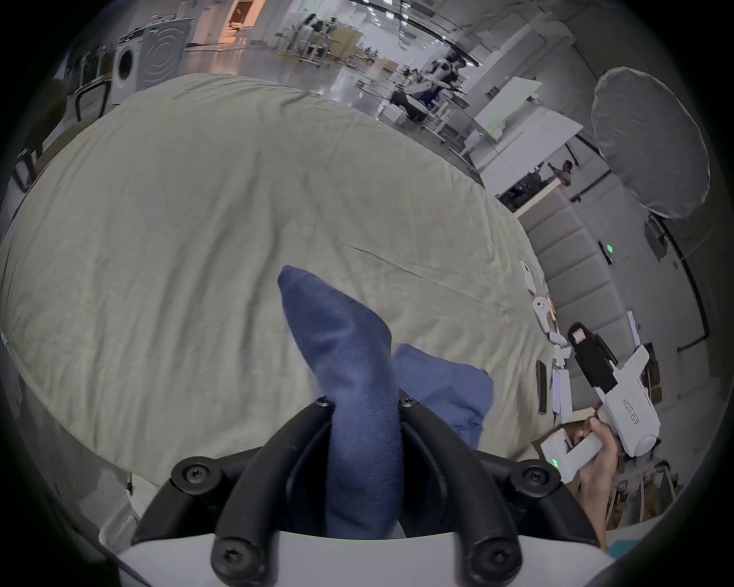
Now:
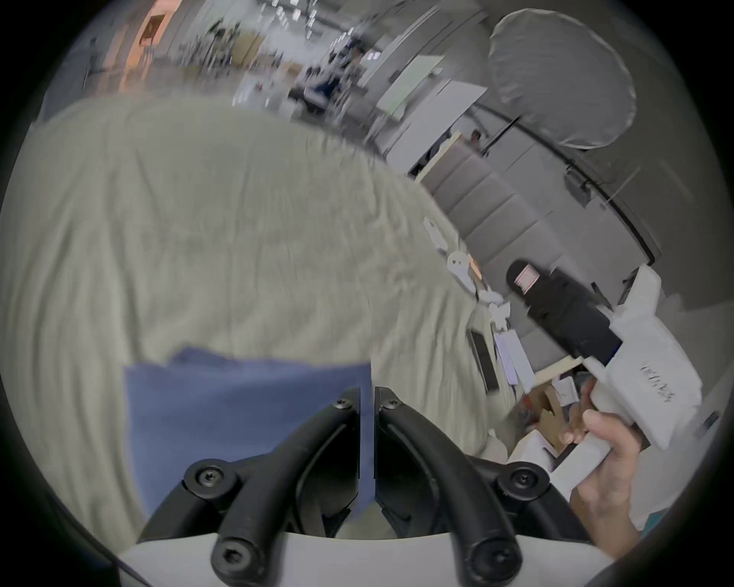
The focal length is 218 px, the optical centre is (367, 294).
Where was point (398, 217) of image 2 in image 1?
[505, 258]
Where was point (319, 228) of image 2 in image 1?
[463, 266]
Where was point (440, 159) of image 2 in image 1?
[538, 202]
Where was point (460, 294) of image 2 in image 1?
[538, 331]
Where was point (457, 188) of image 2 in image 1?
[550, 233]
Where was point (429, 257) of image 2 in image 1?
[522, 296]
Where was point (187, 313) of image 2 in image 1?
[402, 319]
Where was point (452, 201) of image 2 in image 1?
[543, 246]
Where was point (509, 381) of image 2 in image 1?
[554, 409]
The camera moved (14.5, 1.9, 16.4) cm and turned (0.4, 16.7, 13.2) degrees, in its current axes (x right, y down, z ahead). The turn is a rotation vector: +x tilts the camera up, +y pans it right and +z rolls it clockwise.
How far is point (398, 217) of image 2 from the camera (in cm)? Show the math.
Match in image 1: (505, 258)
Lens distortion: too large to triangulate
Depth by eye ≈ 61.7 cm
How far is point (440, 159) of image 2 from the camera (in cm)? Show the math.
Match in image 1: (538, 202)
Lens distortion: too large to triangulate
Depth by eye ≈ 99.6 cm
